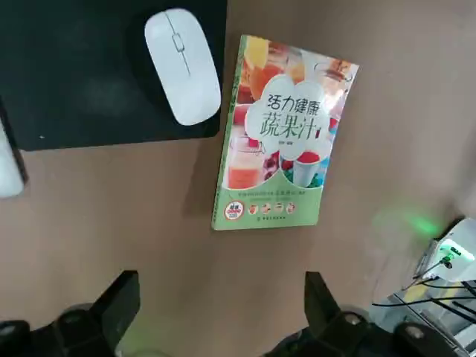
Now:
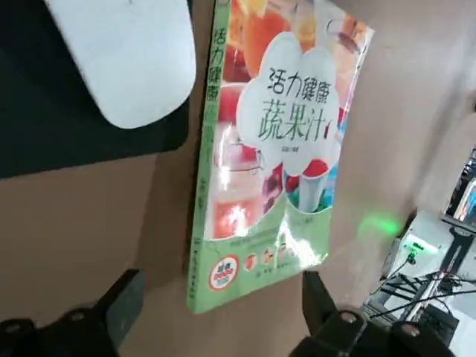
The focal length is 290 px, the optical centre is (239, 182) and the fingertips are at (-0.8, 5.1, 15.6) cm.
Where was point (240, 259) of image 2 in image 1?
[245, 205]
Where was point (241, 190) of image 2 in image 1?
[247, 163]
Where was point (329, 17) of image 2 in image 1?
[315, 62]
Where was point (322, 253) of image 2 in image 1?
[313, 218]
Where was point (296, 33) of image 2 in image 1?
[288, 74]
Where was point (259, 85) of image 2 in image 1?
[260, 104]
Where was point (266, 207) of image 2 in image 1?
[266, 177]
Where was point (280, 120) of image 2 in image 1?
[276, 125]
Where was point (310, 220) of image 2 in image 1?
[302, 192]
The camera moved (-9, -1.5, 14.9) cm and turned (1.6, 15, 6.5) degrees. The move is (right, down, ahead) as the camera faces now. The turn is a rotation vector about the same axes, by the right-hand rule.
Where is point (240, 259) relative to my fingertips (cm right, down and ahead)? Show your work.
Match in image 1: (245, 205)
Lens distortion: small
Without the rotation = (245, 205) rotated by (-1.6, -15, -6.5) degrees = (171, 218)
Disparity in x = 171 - 240 = -69 px
Pixels from centre = 171 - 239 = -68 px
Depth = (focal length × move right - pixels from centre × move ahead) / disparity = (290 × (-9) - (-68) × 14.9) / (-69) = (-2610 - (-1013.2)) / (-69) = -1596.8 / (-69) = 23.1 cm
Right of the camera = (x - centre x) × depth / focal length = (240 - 239) × 23.1 / 290 = 0.1 cm
Down from the camera = (y - centre y) × depth / focal length = (259 - 182) × 23.1 / 290 = 6.1 cm
From the fingertips = (right, down, depth) - fingertips = (0.1, 6.1, 23.1) - (-0.8, 5.1, 15.6) = (0.9, 1.0, 7.5) cm
Between the fingers? no
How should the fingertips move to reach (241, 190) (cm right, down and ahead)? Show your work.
Match in image 1: (247, 163)
Lens distortion: small
Without the rotation = (247, 163) rotated by (-1.6, -15, -6.5) degrees = (168, 174)
Disparity in x = 168 - 241 = -73 px
Pixels from centre = 168 - 239 = -71 px
Depth = (focal length × move right - pixels from centre × move ahead) / disparity = (290 × (-9) - (-71) × 14.9) / (-73) = (-2610 - (-1057.9)) / (-73) = -1552.1 / (-73) = 21.3 cm
Right of the camera = (x - centre x) × depth / focal length = (241 - 239) × 21.3 / 290 = 0.1 cm
Down from the camera = (y - centre y) × depth / focal length = (190 - 182) × 21.3 / 290 = 0.6 cm
From the fingertips = (right, down, depth) - fingertips = (0.1, 0.6, 21.3) - (-0.8, 5.1, 15.6) = (0.9, -4.5, 5.7) cm
Between the fingers? no
